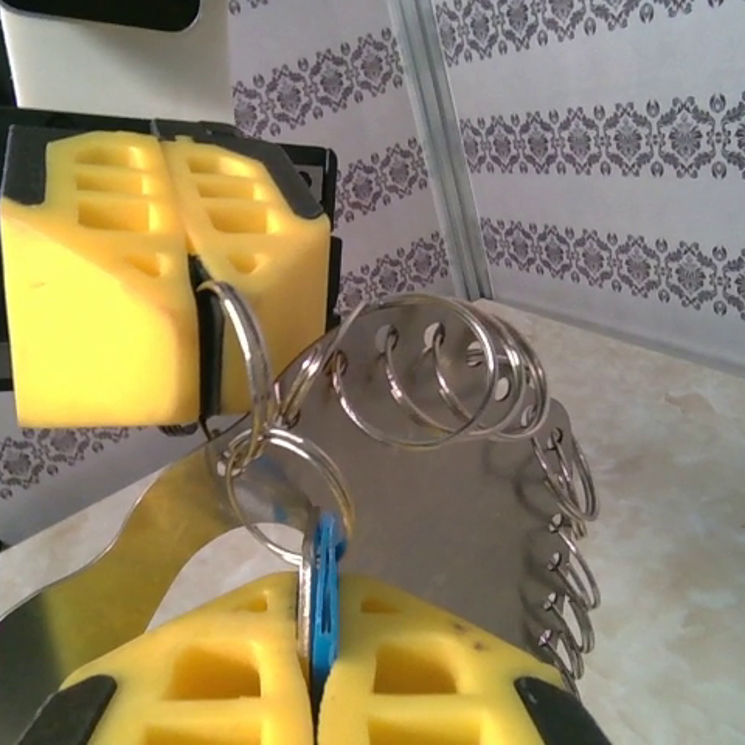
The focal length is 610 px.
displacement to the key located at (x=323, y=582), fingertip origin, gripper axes 0.0 inches to the right, 0.7 inches up, 0.5 inches back.
